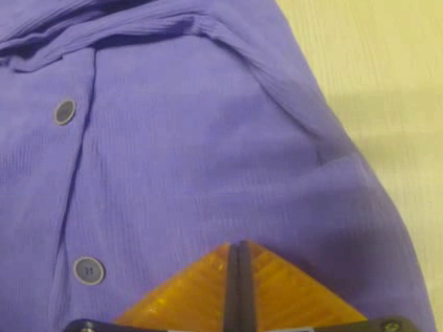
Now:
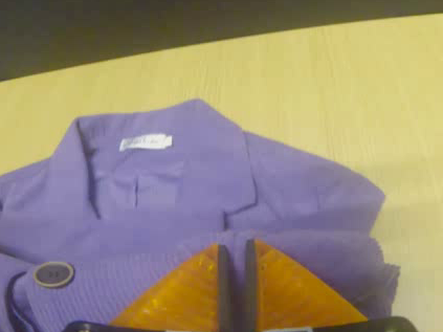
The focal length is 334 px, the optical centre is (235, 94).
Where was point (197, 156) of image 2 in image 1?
out of view
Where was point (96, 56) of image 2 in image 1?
out of view
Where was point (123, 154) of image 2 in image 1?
out of view
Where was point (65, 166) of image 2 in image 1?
out of view
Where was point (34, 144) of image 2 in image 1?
out of view
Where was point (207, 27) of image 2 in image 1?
out of view
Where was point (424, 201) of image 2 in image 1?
out of view
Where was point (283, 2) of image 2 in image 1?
out of view
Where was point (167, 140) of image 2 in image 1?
out of view
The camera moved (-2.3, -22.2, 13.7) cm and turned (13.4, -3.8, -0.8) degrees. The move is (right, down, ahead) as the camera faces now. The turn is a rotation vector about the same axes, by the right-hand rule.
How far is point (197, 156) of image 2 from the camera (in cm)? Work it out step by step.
Same point in image 1: out of view, so can't triangulate
Depth ≈ 27.4 cm
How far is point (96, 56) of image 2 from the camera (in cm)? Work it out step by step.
Same point in image 1: out of view, so can't triangulate
Depth ≈ 43.1 cm
